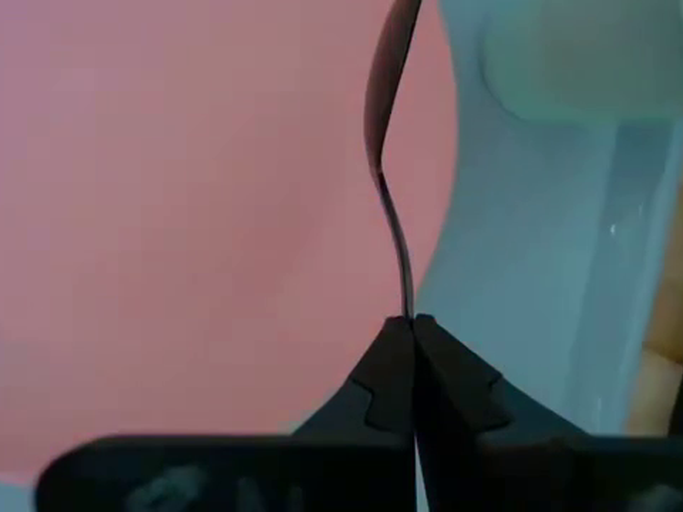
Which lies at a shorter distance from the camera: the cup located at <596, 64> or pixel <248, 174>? cup located at <596, 64>
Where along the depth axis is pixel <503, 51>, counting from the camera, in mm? 176
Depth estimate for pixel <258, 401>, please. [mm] 182
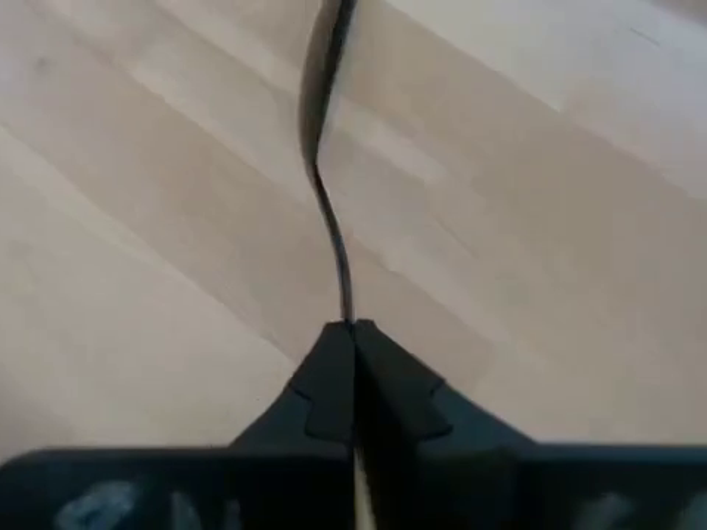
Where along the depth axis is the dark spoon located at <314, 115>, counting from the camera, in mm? 184
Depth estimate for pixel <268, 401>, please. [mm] 161
